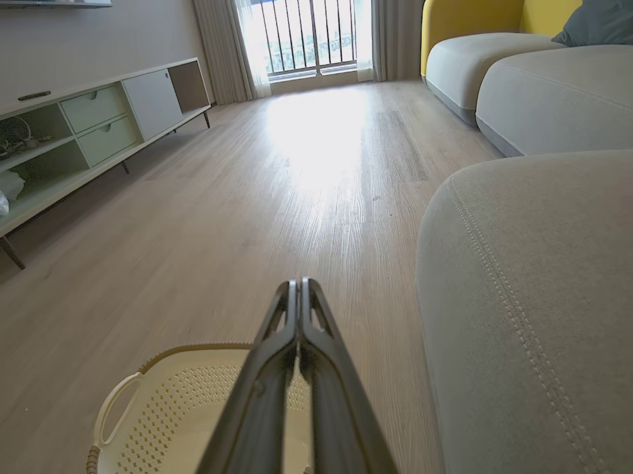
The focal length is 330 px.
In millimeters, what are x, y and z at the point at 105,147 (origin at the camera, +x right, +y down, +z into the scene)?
(-970, -412, 1440)

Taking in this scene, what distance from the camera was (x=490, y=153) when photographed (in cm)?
134.5

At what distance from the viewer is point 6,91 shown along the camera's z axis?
132.0 centimetres

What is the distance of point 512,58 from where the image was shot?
127.7cm

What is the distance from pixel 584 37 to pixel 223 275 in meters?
1.64

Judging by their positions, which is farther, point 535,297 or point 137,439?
point 137,439

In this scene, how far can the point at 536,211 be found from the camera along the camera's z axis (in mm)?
355

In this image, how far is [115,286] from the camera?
93.9 cm

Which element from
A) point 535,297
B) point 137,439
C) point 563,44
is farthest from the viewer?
point 563,44

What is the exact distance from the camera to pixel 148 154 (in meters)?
2.15

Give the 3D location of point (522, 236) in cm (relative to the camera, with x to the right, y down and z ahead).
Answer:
(20.2, 0.0, 33.1)

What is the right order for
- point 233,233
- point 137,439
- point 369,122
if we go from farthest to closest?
point 369,122, point 233,233, point 137,439

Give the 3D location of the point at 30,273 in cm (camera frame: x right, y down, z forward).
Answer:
(-98.8, 12.7, 105.4)

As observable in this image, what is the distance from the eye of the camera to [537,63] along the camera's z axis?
43.29 inches

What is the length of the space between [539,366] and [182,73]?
7.722 ft

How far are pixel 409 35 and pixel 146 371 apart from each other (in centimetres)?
334.0

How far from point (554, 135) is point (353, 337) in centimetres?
77.4

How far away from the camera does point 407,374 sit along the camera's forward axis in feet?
1.96

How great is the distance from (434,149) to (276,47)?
2.42 m

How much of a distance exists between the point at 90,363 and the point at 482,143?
1.60 m

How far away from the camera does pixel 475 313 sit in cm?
32.9

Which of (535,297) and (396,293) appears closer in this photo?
(535,297)

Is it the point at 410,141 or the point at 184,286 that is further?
the point at 410,141
